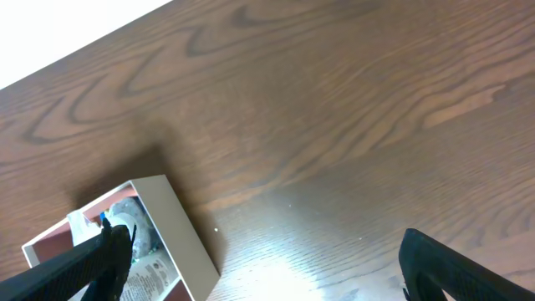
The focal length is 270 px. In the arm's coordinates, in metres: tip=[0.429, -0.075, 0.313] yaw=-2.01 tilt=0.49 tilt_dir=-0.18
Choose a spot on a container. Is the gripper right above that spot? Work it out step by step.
Container: pixel (180, 238)
Where the gripper would land: (295, 181)
Gap right in the image ~ -0.163 m
Gap up in the image ~ -0.080 m
Image right, in the arm's axes = (cos(yaw), sin(yaw)) = (cos(-2.01), sin(-2.01)) = (-0.425, -0.905)
Image up, in the arm's axes = (-sin(yaw), cos(yaw)) = (0.905, -0.425)
Move = gap right * image right + gap up * image up = -0.163 * (-0.425, -0.905) + (-0.080) * (0.905, -0.425) = (-0.003, 0.182) m
New position = tip + move = (0.429, -0.075) + (-0.003, 0.182) = (0.426, 0.107) m
Distance to move = sqrt((-0.003)**2 + 0.182**2) = 0.182 m
Lined up (within 0.02 m)? 0.182 >= 0.02, so no
